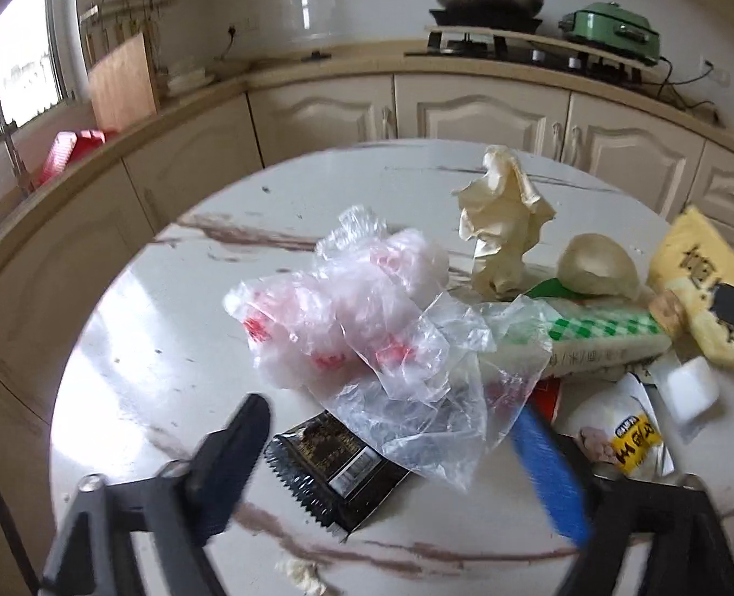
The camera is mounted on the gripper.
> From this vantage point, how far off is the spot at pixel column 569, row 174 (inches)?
Around 12.3 inches
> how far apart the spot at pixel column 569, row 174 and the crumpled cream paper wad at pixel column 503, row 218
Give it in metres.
Around 0.240 metres
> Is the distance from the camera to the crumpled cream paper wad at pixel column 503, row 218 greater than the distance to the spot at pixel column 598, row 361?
Yes
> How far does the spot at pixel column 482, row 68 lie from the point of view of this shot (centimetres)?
Around 56.6 centimetres
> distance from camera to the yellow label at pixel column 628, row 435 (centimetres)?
Around 10.8 centimetres
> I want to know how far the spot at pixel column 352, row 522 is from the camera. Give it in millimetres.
Around 115 millimetres
